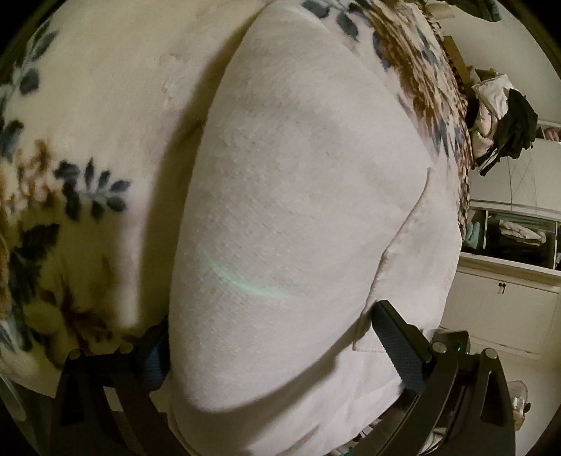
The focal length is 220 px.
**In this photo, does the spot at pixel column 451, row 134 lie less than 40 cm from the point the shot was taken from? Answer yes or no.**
Yes.

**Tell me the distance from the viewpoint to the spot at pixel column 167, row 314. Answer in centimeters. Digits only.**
8.8

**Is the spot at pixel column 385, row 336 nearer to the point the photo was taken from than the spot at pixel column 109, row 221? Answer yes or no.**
No.

